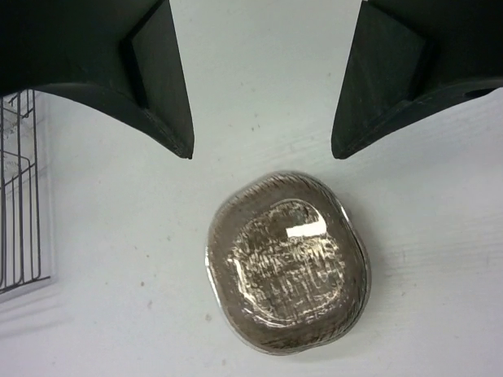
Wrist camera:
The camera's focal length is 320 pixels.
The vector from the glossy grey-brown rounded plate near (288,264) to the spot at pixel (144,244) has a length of 20.3 cm.
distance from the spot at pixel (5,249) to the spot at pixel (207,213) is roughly 45.6 cm
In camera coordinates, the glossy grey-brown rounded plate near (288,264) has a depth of 28.5 cm.
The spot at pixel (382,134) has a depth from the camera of 11.0 cm.
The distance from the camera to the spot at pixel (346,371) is 25.9 cm.
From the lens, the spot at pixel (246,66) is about 35.9 cm away.
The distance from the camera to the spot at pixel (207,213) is 35.6 cm.
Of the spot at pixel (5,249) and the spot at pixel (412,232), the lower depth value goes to the spot at pixel (412,232).
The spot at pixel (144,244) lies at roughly 40.0 cm from the camera.
